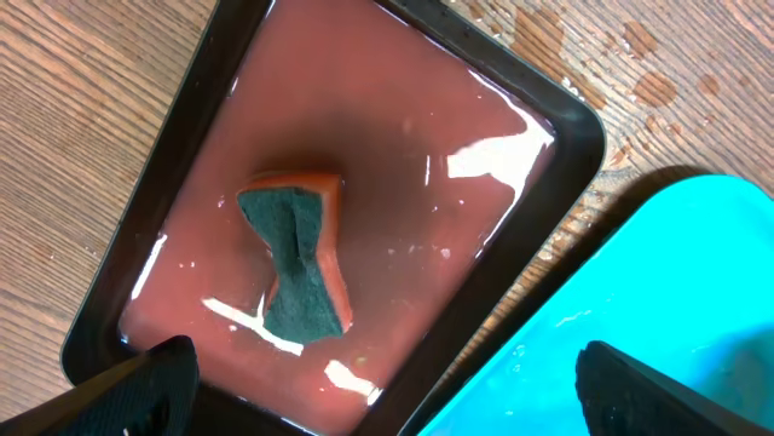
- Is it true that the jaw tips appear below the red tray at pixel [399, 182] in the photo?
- Yes.
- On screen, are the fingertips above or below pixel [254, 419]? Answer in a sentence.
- The fingertips appear above pixel [254, 419] in the shot.
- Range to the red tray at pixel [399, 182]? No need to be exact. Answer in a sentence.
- It's 23 centimetres away.
